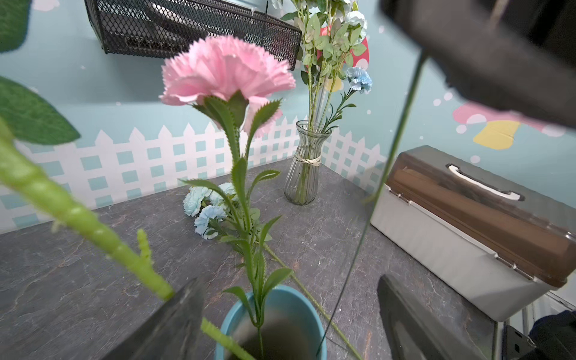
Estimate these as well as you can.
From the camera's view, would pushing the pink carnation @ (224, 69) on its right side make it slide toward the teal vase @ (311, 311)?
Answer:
no
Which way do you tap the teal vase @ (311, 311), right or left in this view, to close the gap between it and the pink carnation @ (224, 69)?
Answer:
left
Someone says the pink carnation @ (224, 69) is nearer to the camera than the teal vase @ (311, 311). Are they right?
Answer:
yes
